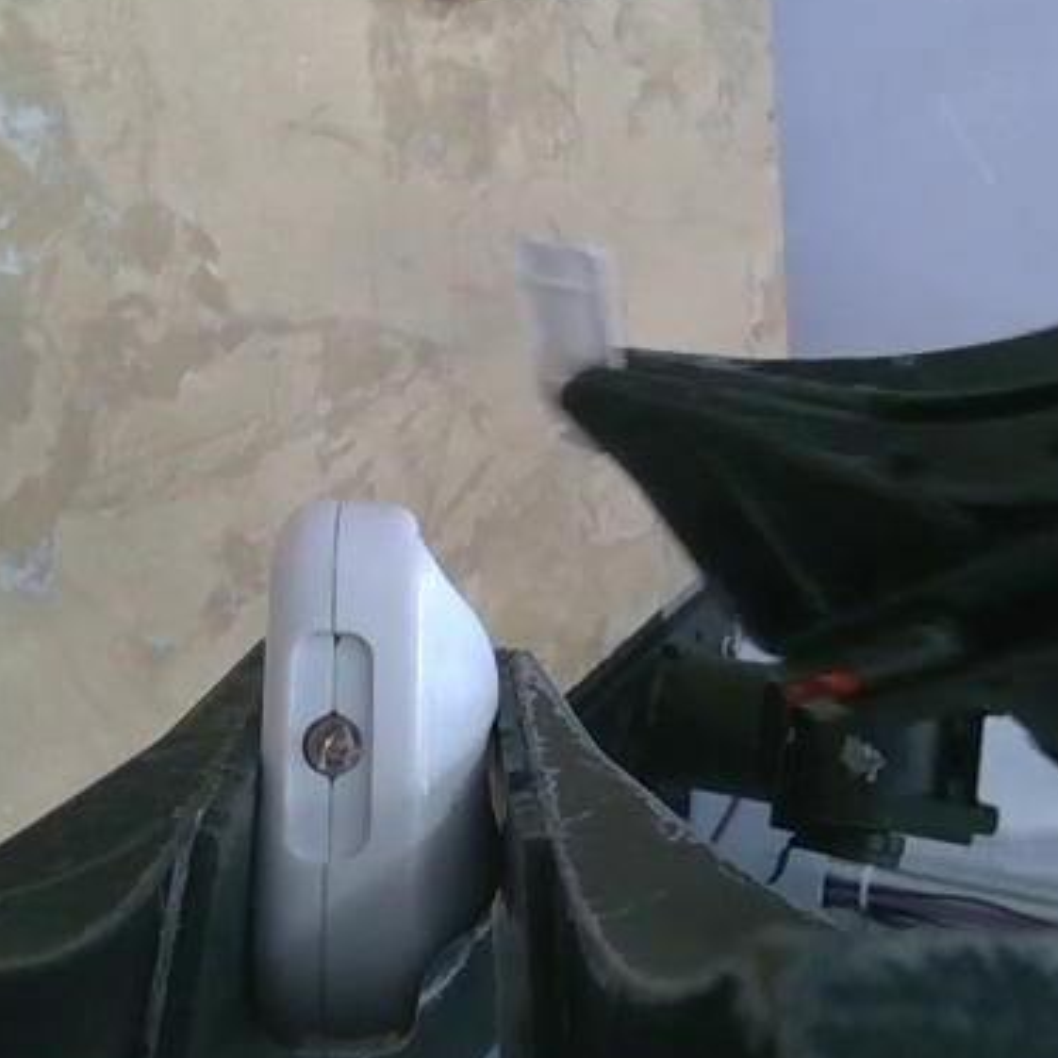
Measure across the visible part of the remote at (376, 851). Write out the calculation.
Actual size ≈ 4.7 cm
Edges: (368, 1052), (392, 503)
Apparent size = √((392 - 368)² + (1052 - 503)²) = 550 px
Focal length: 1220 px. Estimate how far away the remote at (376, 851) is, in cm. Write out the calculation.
Depth = focal length × actual size / apparent size = 1220 × 4.7 / 550 = 10.4 cm
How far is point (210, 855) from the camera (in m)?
0.085
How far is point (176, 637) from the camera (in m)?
0.324
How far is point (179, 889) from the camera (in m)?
0.077
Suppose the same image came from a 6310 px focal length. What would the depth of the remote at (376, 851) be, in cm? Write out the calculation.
Depth = focal length × actual size / apparent size = 6310 × 4.7 / 550 = 53.9 cm
